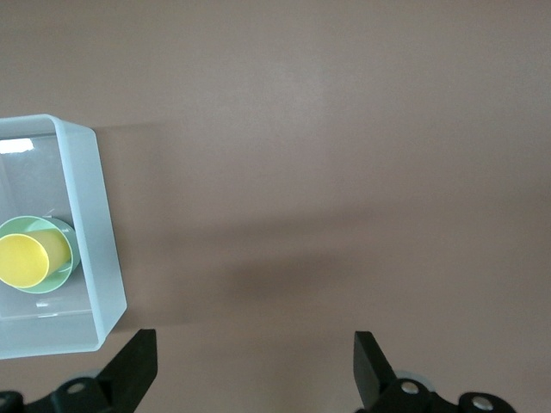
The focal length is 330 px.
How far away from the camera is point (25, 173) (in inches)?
20.68

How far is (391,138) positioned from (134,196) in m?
0.41

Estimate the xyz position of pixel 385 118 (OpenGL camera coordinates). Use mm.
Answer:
(163, 140, -508)

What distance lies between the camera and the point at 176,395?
0.60 metres

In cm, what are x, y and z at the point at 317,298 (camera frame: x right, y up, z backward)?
(6.6, -14.8, -56.1)

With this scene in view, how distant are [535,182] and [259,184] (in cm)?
43.8

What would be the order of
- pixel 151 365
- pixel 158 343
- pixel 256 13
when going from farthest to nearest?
pixel 158 343, pixel 256 13, pixel 151 365

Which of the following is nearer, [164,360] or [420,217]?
[420,217]

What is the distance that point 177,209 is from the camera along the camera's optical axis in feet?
1.75

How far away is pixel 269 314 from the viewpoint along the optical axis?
0.57 meters

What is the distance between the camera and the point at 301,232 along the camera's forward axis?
541mm

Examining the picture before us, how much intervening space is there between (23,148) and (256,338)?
486mm

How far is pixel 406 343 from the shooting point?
57.7 centimetres

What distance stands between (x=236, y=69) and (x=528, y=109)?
44.8 centimetres

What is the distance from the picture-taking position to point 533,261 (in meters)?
0.55

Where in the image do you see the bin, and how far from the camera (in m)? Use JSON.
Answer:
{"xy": [87, 206], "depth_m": 0.465}

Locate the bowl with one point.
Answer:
(74, 251)

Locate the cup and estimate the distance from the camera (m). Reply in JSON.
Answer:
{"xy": [24, 259], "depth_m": 0.474}

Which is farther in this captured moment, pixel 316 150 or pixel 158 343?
pixel 158 343

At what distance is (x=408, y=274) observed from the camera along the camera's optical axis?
1.817 feet
